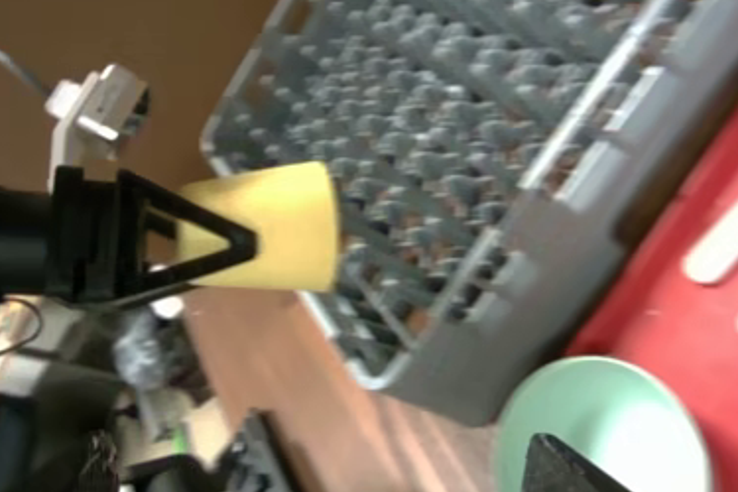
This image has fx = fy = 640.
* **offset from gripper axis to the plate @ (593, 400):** 16.2 centimetres to the right, 18.0 centimetres down.
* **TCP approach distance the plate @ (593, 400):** 23.2 centimetres.
